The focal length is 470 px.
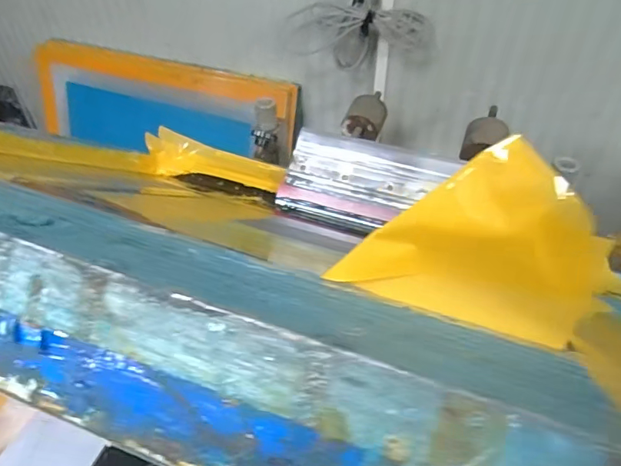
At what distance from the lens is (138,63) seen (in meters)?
1.401

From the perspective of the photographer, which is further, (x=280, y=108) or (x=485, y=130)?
(x=280, y=108)

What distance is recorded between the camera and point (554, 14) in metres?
0.876

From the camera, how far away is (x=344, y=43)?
106.1cm

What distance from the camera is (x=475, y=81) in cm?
101.8

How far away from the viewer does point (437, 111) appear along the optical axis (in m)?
1.097

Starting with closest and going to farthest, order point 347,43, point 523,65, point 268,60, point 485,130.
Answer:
point 485,130, point 523,65, point 347,43, point 268,60

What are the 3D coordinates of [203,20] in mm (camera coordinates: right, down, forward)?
(-273, -540, 1202)

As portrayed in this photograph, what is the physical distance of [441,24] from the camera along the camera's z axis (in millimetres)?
963

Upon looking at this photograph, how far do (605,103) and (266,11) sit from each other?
76.1 cm

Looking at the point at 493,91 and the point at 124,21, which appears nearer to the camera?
the point at 493,91

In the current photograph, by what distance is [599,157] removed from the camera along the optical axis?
1.004m

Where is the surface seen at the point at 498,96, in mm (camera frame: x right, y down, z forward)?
(404, -293, 1016)

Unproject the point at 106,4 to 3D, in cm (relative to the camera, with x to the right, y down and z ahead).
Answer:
(-56.2, -62.8, 130.2)

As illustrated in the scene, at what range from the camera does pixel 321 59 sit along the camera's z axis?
1127 mm

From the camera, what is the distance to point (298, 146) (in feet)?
2.418

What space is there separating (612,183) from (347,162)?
67.1cm

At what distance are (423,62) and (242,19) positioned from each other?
45.8 centimetres

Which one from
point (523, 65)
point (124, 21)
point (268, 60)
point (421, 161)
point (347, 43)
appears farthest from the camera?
point (124, 21)

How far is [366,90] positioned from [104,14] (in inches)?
31.04

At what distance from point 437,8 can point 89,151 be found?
2.356 feet

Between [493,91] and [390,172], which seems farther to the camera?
[493,91]

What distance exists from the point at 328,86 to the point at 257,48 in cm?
20.2
